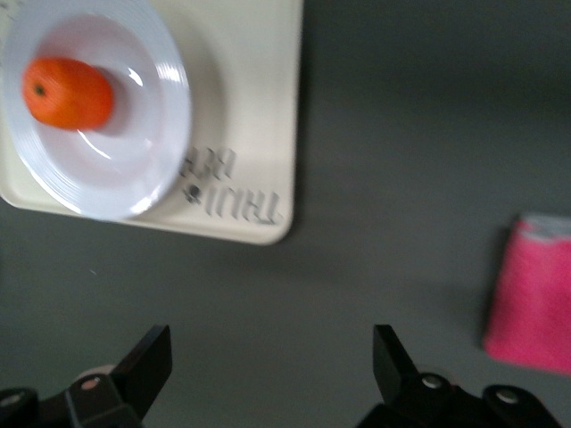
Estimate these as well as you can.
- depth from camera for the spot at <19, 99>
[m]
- 0.392 m
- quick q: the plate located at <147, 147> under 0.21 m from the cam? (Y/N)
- N
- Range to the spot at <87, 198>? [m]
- 0.379 m
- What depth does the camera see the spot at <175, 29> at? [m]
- 0.322 m
